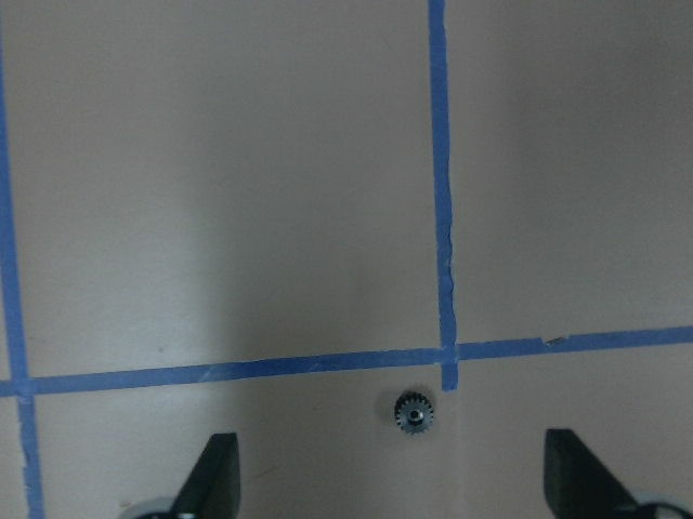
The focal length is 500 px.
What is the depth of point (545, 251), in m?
0.29
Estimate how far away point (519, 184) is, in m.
0.29
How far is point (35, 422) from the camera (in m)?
0.28
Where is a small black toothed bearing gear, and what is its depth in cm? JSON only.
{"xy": [413, 408], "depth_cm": 28.4}
